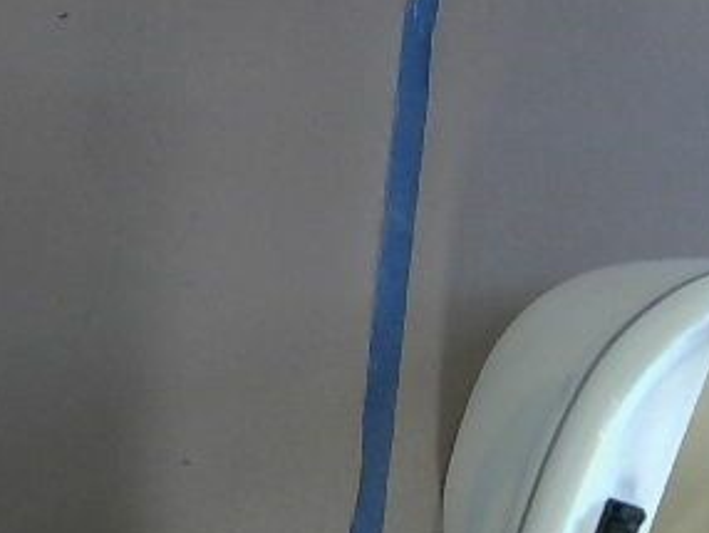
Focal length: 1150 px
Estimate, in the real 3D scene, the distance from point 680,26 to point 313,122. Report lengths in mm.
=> about 117 mm
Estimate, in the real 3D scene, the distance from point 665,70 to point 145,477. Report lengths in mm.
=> about 206 mm
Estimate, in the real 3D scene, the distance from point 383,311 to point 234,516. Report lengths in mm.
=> about 80 mm
